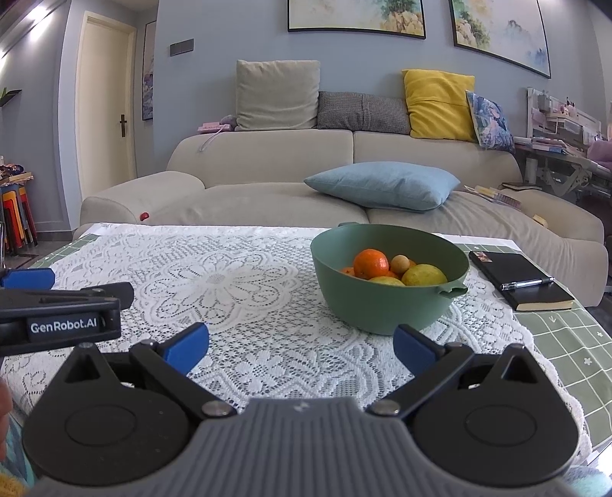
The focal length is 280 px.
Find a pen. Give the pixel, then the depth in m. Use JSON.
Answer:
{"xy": [525, 283], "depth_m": 0.370}

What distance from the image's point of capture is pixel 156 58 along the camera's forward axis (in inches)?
53.85

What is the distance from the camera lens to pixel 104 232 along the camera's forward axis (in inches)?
27.10

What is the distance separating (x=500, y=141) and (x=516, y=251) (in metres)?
1.038

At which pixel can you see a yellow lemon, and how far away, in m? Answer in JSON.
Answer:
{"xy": [423, 275], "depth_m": 0.325}

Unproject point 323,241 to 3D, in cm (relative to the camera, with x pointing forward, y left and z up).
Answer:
(38.5, -2.9, 2.2)

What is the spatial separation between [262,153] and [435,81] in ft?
3.319

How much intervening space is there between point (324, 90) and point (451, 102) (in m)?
0.697

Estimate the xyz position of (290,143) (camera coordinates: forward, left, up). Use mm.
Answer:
(1349, 54, 568)

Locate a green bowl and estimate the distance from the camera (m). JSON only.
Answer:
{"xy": [383, 306], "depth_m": 0.275}

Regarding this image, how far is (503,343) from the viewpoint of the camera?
276mm

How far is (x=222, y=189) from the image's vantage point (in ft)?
3.739

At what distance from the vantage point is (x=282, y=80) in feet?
4.255

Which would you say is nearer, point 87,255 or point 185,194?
point 87,255

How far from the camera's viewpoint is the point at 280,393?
0.240m

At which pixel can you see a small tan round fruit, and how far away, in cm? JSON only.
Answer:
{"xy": [400, 264], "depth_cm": 36.3}

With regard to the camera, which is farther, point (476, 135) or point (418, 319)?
point (476, 135)

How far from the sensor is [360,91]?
1363mm

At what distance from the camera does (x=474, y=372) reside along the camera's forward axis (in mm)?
75

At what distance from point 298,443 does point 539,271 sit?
1.967 feet

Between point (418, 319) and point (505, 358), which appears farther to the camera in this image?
point (418, 319)
